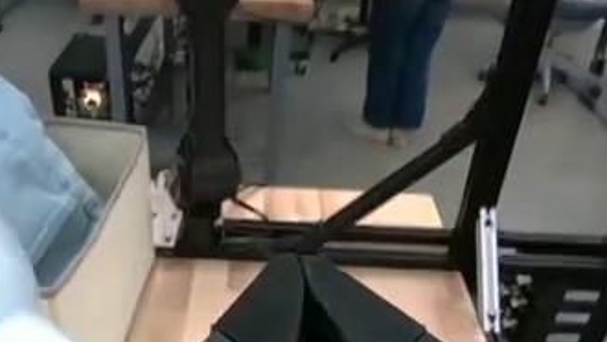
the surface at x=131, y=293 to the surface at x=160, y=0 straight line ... 1312 mm
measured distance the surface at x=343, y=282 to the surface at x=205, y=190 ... 684 mm
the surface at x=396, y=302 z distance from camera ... 826 mm
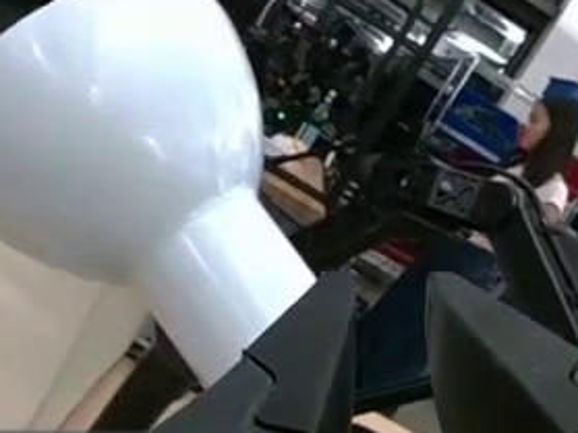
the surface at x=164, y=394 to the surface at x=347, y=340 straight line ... 207 mm
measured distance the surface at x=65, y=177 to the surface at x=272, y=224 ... 78 mm
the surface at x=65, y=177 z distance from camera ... 224 mm
